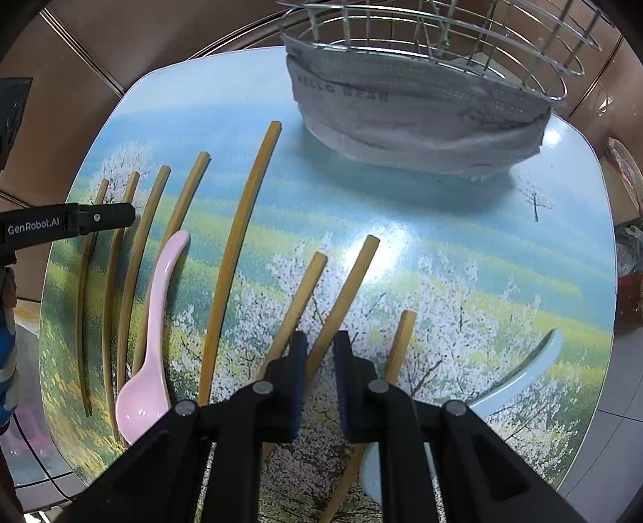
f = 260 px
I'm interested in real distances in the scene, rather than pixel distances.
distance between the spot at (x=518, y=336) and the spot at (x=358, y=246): 0.111 m
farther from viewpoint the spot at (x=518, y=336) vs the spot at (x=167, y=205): the spot at (x=167, y=205)
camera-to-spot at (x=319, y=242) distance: 0.138 m
